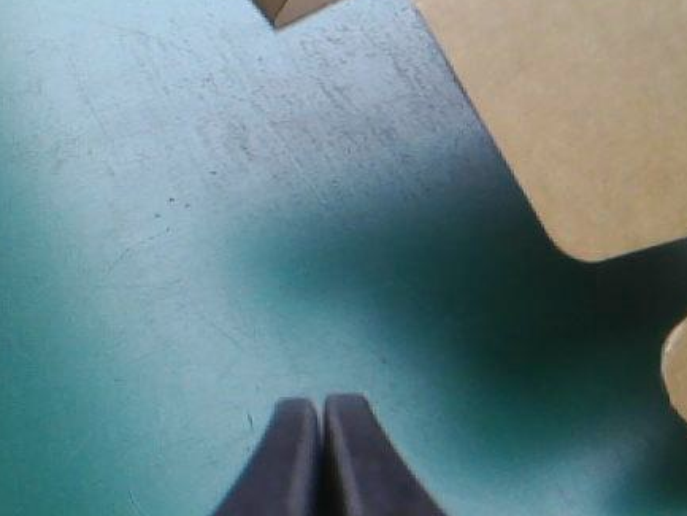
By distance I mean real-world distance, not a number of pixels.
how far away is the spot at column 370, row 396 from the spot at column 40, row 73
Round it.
About 33 cm
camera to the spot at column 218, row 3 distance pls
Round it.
About 57 cm
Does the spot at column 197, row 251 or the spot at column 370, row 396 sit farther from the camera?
The spot at column 197, row 251
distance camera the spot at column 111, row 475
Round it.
About 31 cm
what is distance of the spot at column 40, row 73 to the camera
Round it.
About 52 cm
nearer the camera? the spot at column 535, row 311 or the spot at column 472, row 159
The spot at column 535, row 311
